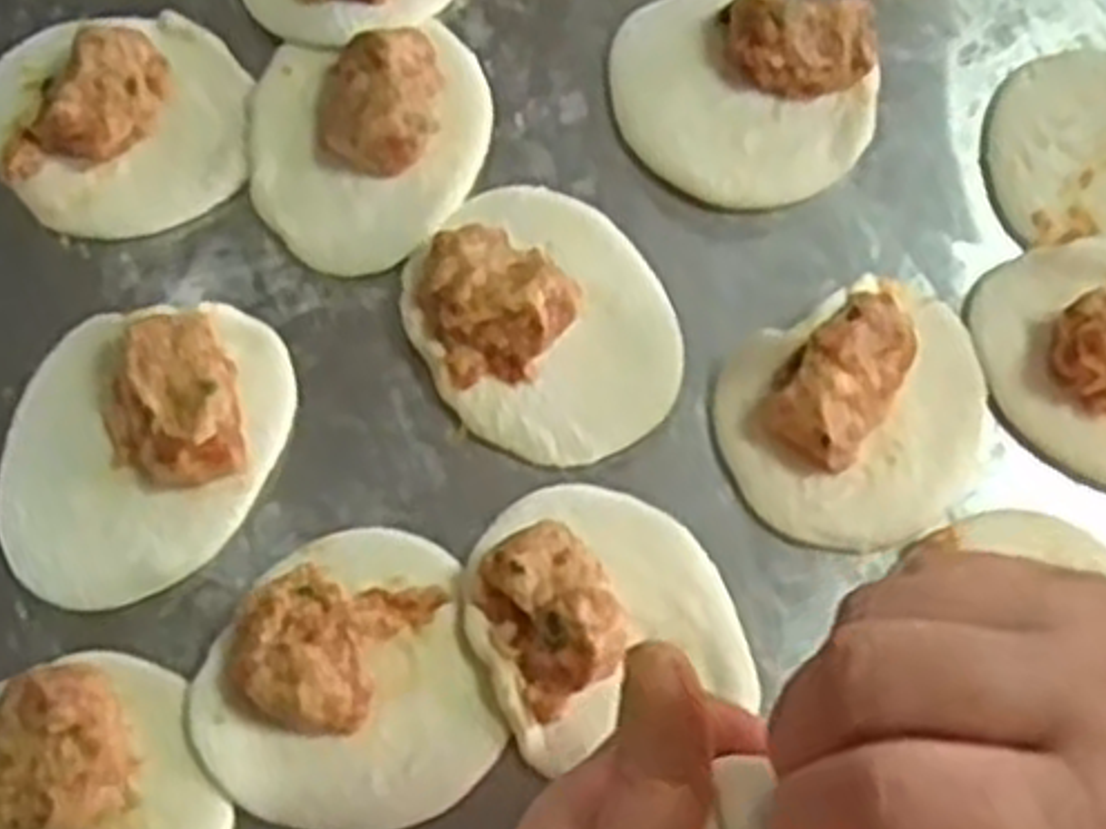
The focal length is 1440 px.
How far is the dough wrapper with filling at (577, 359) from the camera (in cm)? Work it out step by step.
Edge pixels: (458, 208), (645, 437)
Actual span ~ 9.6 cm
Apparent span = sqrt((645 - 458)**2 + (437 - 208)**2) = 296 px
Distance = focal length * actual span / apparent span = 1440 * 9.6 / 296 = 46.7 cm
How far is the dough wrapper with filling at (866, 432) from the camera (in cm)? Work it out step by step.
Edge pixels: (709, 414), (988, 414)
Actual span ~ 8.9 cm
Apparent span = 988 - 709 = 279 px
Distance = focal length * actual span / apparent span = 1440 * 8.9 / 279 = 45.9 cm
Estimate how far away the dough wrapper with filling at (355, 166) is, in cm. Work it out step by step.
Edge pixels: (370, 32), (370, 275)
Actual span ~ 8.2 cm
Apparent span = 275 - 32 = 243 px
Distance = focal length * actual span / apparent span = 1440 * 8.2 / 243 = 48.6 cm
